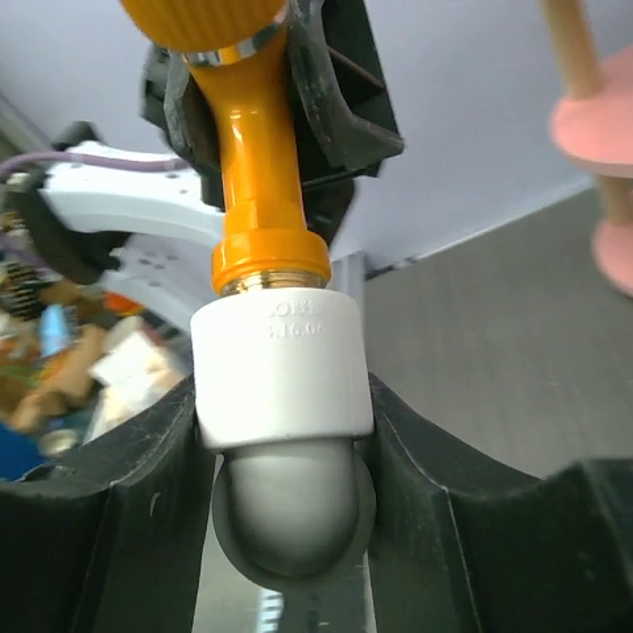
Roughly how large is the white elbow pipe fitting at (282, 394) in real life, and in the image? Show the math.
True size ≈ 5.6 cm
Endpoints: (269, 288), (305, 582)
Apparent size = √((305 - 269)² + (582 - 288)²) = 296 px
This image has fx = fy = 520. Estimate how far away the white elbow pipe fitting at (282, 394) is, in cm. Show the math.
Depth = focal length · true size / apparent size = 520 · 5.6 / 296 = 9.8 cm
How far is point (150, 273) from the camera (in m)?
0.497
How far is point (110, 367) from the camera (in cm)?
85.5
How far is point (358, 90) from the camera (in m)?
0.174
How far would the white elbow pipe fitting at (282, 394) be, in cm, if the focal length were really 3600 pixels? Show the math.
Depth = focal length · true size / apparent size = 3600 · 5.6 / 296 = 68.1 cm
